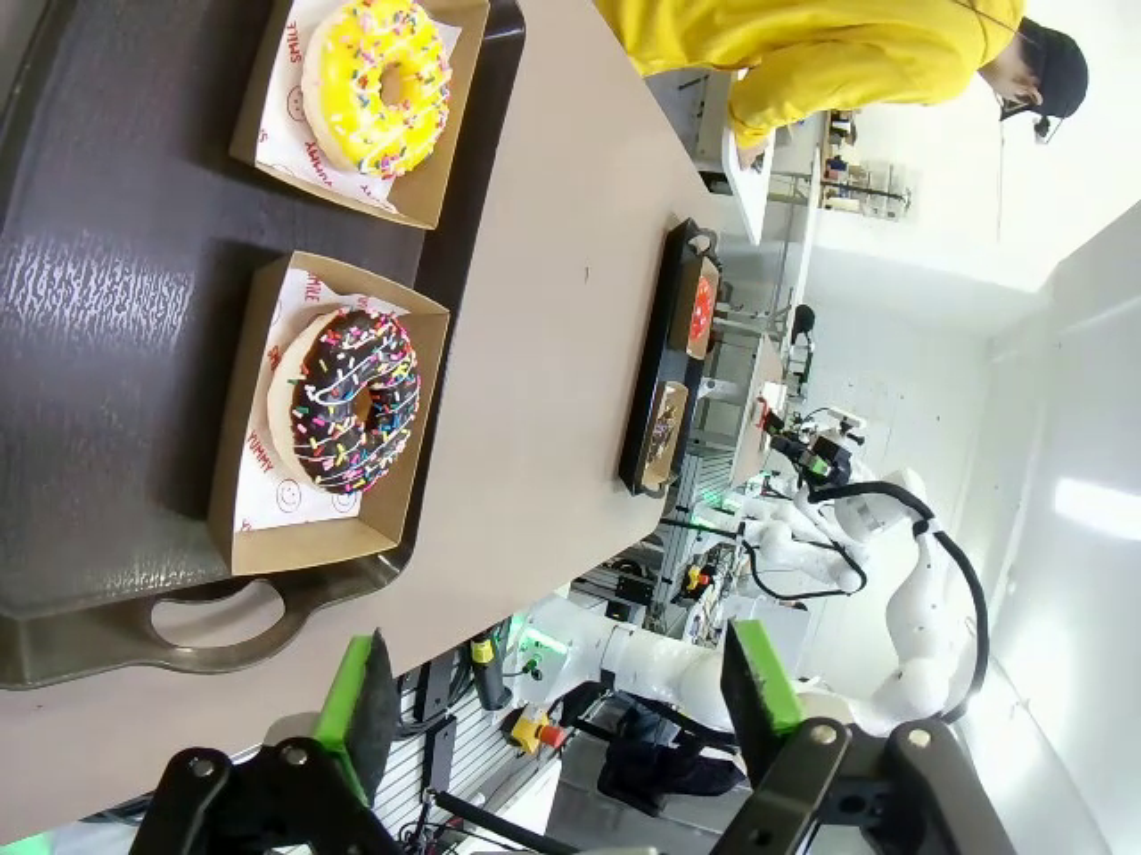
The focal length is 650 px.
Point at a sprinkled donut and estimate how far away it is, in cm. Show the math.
Location: (352, 401)
Endpoints: (329, 492), (357, 311)
Apparent size = √((357 - 329)² + (492 - 311)²) = 183 px
Actual size ≈ 8.9 cm
Distance = focal length × actual size / apparent size = 650 × 8.9 / 183 = 31.6 cm
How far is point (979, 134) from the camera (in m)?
3.633
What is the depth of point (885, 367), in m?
4.271
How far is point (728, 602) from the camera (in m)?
2.936
